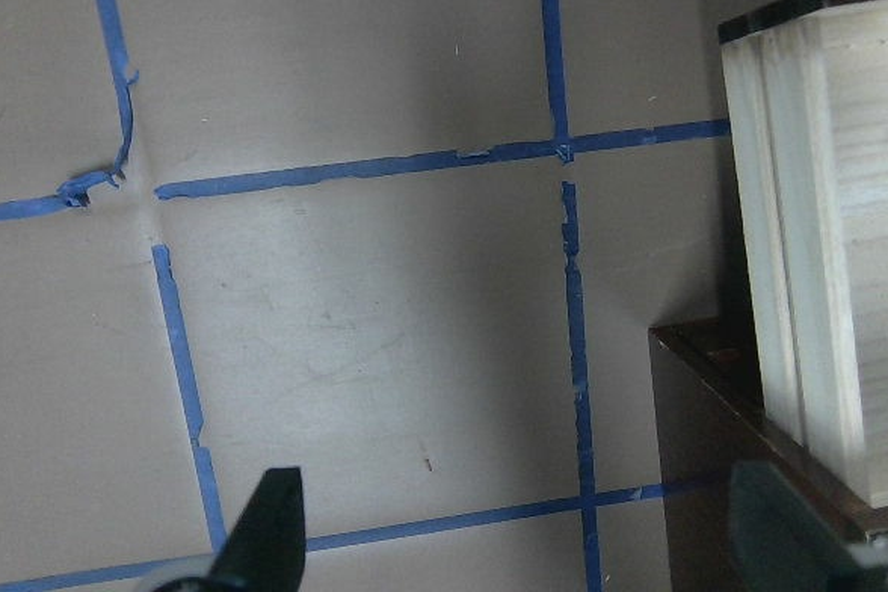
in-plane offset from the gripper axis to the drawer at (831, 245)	right 13.0 cm, then up 4.0 cm
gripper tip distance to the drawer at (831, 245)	17.8 cm
